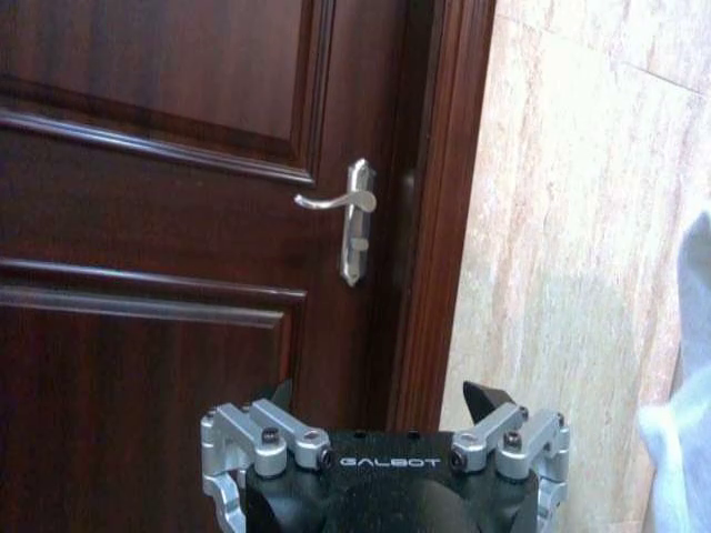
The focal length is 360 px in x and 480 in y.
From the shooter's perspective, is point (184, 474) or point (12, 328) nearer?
point (12, 328)

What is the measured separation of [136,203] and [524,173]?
1.753 feet

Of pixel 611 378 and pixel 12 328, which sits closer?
pixel 12 328

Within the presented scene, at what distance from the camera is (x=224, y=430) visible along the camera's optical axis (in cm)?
15.0

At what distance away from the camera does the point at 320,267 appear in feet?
1.81

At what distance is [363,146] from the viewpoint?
1.786ft

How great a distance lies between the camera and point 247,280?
1.734ft

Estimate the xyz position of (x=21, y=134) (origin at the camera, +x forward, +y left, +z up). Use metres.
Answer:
(0.435, 0.412, 0.125)

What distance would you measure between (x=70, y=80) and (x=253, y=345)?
34.2cm

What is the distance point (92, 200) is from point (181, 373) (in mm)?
209

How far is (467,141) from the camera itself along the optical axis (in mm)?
464

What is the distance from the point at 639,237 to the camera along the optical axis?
0.59 meters

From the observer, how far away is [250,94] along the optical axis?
496 millimetres

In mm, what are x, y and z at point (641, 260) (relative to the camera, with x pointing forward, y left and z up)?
(595, -460, 15)

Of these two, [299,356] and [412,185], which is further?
[299,356]

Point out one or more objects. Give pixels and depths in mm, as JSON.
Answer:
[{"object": "silver handle", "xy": [350, 217], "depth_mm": 541}]

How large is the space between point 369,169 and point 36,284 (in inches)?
17.97

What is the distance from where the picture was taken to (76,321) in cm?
47.9
